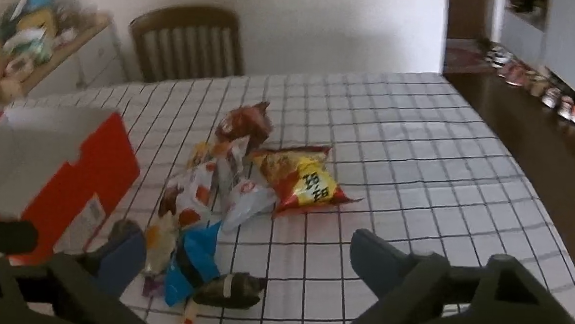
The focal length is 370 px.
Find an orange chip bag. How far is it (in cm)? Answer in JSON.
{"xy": [297, 175], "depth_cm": 37.9}
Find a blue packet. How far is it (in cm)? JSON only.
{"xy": [193, 266], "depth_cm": 31.6}
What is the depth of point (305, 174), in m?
0.379
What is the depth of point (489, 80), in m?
2.140
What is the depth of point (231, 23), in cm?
114.3
